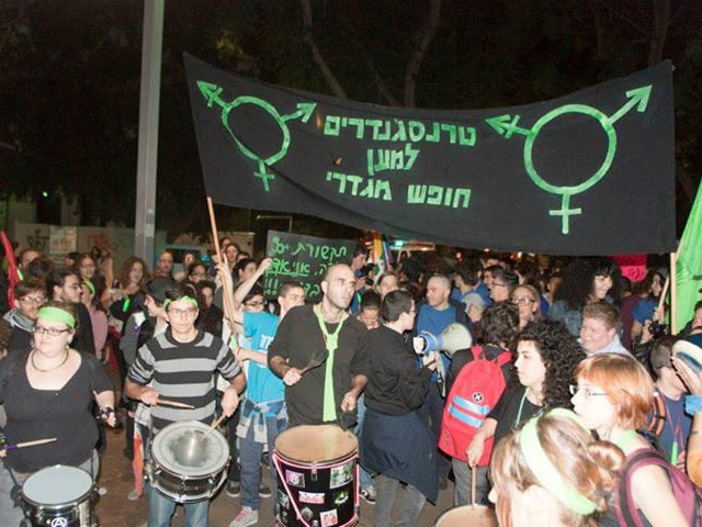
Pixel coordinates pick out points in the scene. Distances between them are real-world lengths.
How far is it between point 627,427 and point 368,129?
3821mm

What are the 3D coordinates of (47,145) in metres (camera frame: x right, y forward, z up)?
(-11.57, 23.84, 4.50)

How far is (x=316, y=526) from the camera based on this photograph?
13.6ft

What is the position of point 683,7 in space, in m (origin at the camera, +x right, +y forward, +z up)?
(7.74, 14.36, 5.95)

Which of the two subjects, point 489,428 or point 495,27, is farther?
point 495,27

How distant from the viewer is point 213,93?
5862 mm

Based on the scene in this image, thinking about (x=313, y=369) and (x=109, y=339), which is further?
(x=109, y=339)

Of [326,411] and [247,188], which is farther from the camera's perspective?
[247,188]

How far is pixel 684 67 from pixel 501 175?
38.5 ft

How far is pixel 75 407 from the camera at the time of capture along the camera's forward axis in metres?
4.03

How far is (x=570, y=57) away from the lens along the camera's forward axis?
17.5 meters

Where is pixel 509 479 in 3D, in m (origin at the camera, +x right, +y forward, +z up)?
(0.53, 2.07, -0.72)

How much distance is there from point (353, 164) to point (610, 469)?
3983 mm

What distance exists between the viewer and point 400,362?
184 inches

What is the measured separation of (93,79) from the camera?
22.9 meters

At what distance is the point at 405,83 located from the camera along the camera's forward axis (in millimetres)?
17001

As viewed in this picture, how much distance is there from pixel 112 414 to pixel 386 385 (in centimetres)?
195

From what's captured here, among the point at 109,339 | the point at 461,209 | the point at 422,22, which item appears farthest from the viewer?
the point at 422,22

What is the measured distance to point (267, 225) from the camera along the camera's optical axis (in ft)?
85.1

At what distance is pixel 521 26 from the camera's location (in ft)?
54.3

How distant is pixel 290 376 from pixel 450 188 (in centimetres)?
229

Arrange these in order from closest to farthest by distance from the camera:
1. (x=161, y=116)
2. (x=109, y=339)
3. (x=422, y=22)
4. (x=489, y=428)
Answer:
(x=489, y=428) < (x=109, y=339) < (x=422, y=22) < (x=161, y=116)

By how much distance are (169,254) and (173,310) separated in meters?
6.42
